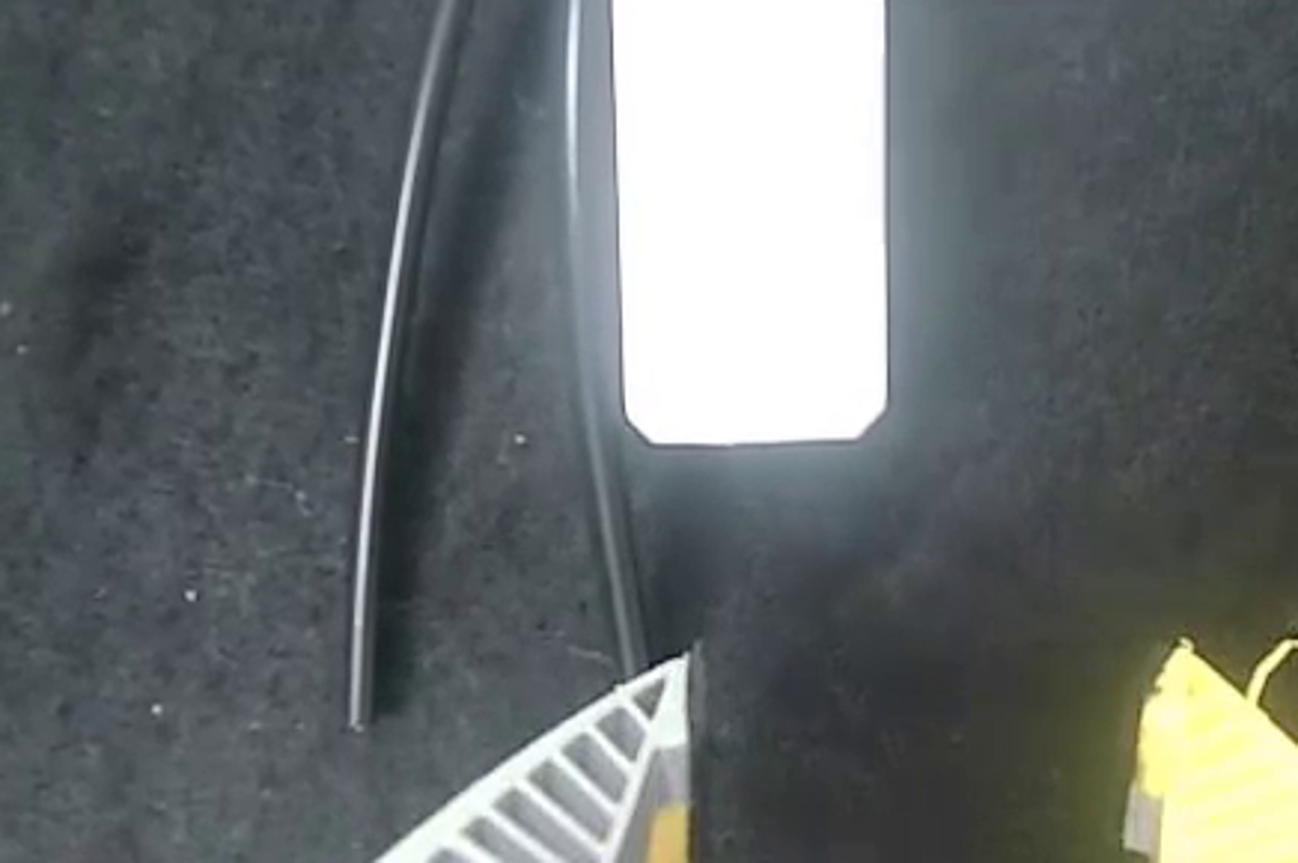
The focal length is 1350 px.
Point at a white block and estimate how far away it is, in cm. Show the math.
Position in the image: (751, 129)
Edge pixels: (614, 130), (885, 130)
Apparent span = 885 - 614 = 271 px
True span: about 2.1 cm
Depth = focal length * true span / apparent span = 1350 * 2.1 / 271 = 10.5 cm
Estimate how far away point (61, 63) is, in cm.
13.4
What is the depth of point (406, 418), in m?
0.137
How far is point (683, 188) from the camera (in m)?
0.106
